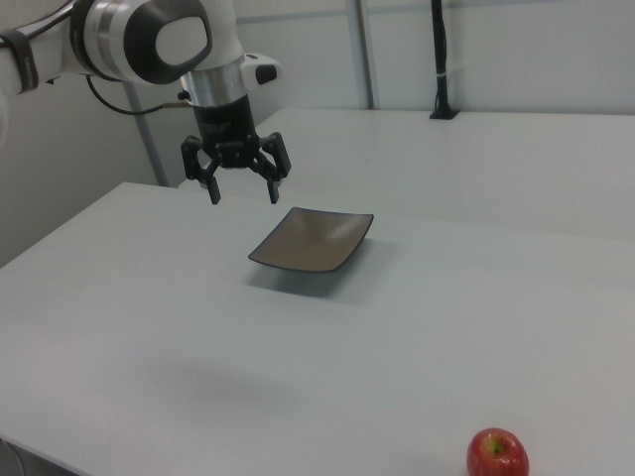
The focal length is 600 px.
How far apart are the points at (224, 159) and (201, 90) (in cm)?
12.0
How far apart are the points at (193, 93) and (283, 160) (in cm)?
15.8
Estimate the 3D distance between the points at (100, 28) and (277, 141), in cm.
26.5
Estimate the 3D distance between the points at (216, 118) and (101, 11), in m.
0.185
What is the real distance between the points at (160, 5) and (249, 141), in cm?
22.3
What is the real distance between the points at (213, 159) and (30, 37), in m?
0.273
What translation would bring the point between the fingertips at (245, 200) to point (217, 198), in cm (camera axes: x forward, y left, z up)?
0.8, 4.3, 0.3
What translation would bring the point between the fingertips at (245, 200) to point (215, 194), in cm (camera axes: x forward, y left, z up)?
0.1, 4.4, 0.9
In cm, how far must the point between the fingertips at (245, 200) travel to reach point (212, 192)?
4.9
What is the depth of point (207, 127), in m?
0.792
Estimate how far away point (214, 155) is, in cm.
83.5
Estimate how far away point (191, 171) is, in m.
0.868
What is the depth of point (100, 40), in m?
0.659
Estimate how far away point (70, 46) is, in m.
0.693
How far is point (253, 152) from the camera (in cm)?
83.0
